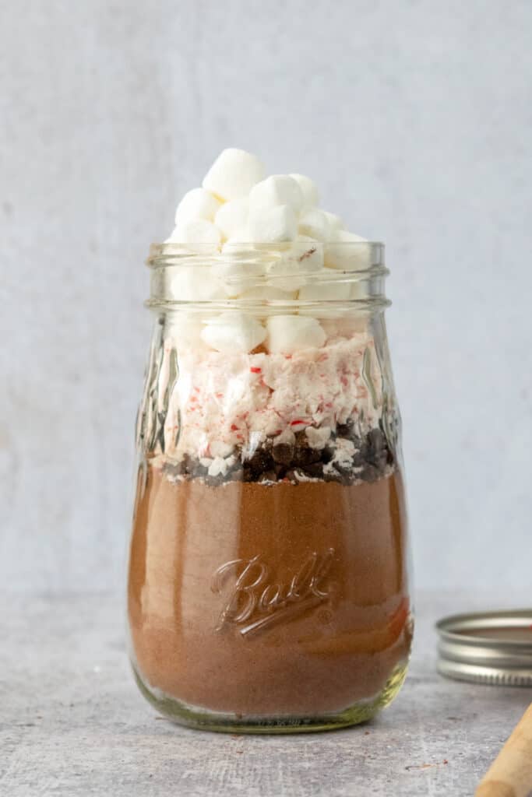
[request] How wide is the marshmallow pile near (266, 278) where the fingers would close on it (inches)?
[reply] 2.3 in.
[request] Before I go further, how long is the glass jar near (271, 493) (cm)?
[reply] 13.4 cm.
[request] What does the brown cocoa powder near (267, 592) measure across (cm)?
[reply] 7.7 cm.
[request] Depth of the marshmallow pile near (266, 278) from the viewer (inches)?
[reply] 19.2 in.
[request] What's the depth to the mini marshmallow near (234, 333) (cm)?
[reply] 48.5 cm.
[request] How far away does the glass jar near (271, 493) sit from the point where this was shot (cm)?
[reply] 48.2 cm.
